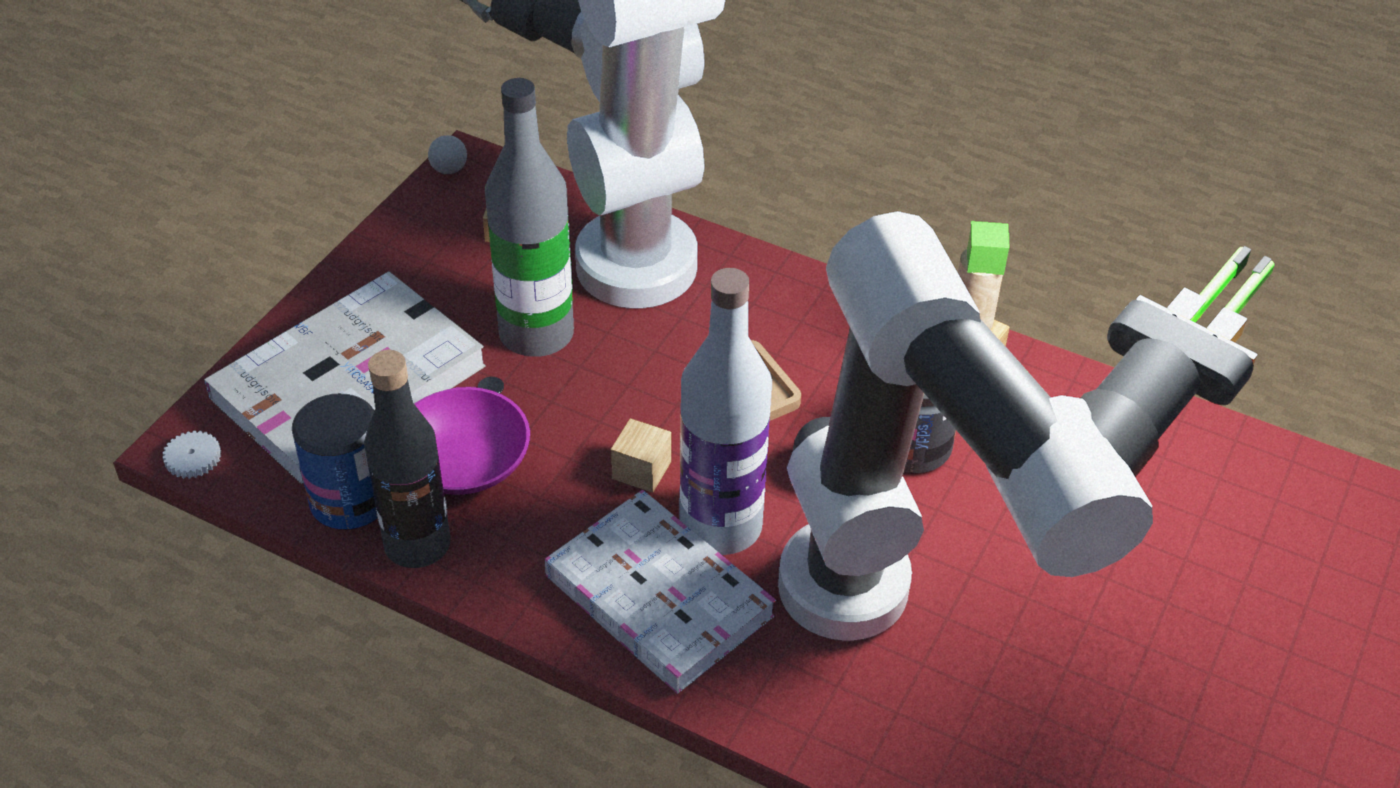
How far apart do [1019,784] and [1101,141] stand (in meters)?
2.20

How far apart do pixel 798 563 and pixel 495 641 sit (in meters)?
0.27

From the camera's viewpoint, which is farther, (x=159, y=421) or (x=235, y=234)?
(x=235, y=234)

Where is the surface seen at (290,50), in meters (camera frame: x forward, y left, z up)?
(3.517, 0.849, 0.712)

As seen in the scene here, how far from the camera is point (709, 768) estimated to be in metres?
2.37

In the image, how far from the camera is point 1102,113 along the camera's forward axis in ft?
11.20

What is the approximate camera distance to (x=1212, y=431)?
1.64m

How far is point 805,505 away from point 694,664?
6.43 inches

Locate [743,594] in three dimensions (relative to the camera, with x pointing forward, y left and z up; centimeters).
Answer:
(146.9, -3.8, -17.4)

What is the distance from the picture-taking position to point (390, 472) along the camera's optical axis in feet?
4.66

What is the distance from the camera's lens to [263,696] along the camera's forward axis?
2.44 m

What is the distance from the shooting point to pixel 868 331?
1212 mm

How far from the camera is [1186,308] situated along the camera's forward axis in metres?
1.30

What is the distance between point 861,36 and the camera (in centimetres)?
358.3

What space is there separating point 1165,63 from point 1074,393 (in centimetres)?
207.1

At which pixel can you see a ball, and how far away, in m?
(447, 154), 1.860 m

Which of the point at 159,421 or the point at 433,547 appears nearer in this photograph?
the point at 433,547

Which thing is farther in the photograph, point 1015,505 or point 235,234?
point 235,234
